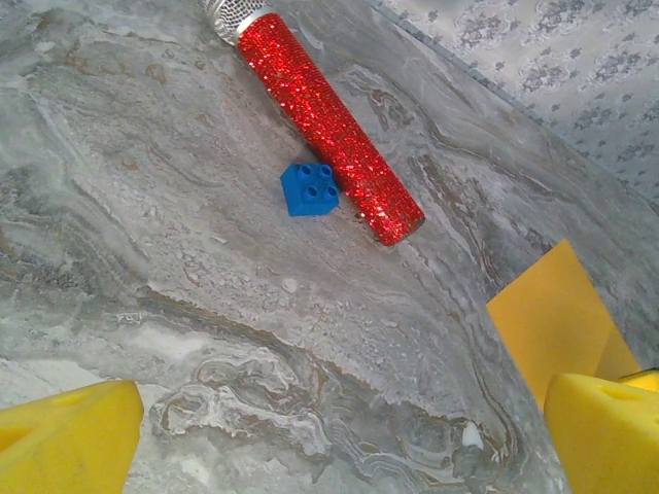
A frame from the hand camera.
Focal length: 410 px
Guess how far the paper at pixel 551,319 is from the lens. Answer in a sentence. The estimated depth of the paper at pixel 551,319 from the camera is 16 inches.
Tell me the distance from the viewpoint to point 592,27. Answer in a sentence. From where the picture was taken, point 592,27 is about 18 inches away.
Estimate the camera's range to point 472,323. Tell me briefly. The camera sees point 472,323 at a depth of 14 inches.
please estimate depth for point 352,473
Tell me briefly. Point 352,473 has a depth from the camera of 10 inches.
Where along the depth axis is point 436,63, counting from the camera? Answer in a sentence. From where the picture was taken, point 436,63 is about 18 inches away.
Point 31,259 and point 456,155: which one is nearer to the camera? Answer in a sentence. Between point 456,155 and point 31,259, the nearer to the camera turns out to be point 31,259.
Estimate the camera's range to point 401,92. Tell me briefly. The depth at point 401,92 is 16 inches.
